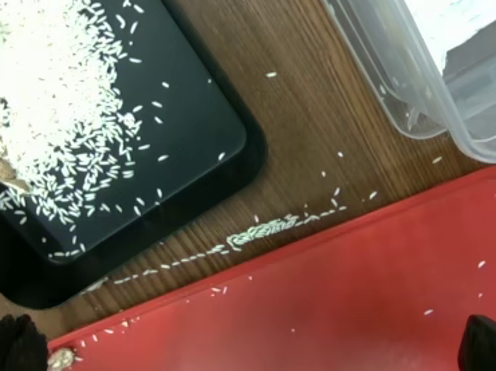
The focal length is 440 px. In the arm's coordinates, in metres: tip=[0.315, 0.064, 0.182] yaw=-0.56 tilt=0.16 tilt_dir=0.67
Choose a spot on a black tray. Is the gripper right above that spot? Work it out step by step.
Black tray: at (208, 129)
Spot straight below the gripper: (236, 146)
Gap right in the picture ≈ -0.017 m
Gap up in the picture ≈ 0.012 m
Picture right, in the arm's axes = (cos(yaw), sin(yaw)) = (cos(-0.56), sin(-0.56)) = (0.847, -0.531)
Picture up, in the arm's axes = (-sin(yaw), cos(yaw)) = (0.531, 0.847)
Move = gap right * picture right + gap up * picture up = -0.017 * (0.847, -0.531) + 0.012 * (0.531, 0.847) = (-0.008, 0.019) m
Target = tip + move = (0.315, 0.064) + (-0.008, 0.019) = (0.307, 0.083) m
Length of the move = sqrt((-0.008)^2 + 0.019^2) = 0.021 m
Lined up (within 0.02 m)? 0.021 >= 0.02, so no
